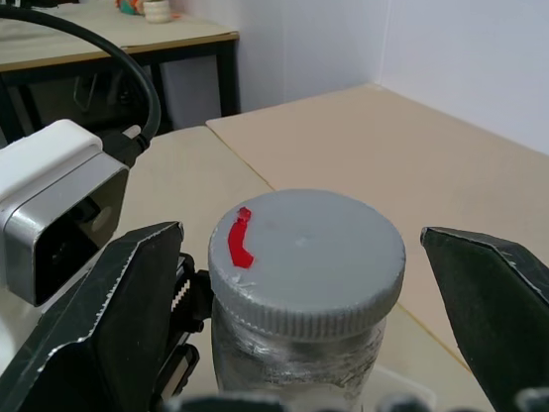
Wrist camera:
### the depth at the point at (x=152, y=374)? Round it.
I'd estimate 8 centimeters.

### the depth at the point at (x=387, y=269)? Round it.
I'd estimate 9 centimeters.

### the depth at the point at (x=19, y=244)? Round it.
I'd estimate 10 centimeters.

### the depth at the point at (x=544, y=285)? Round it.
I'd estimate 7 centimeters.

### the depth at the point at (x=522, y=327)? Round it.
I'd estimate 7 centimeters.

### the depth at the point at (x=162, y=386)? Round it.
I'd estimate 14 centimeters.

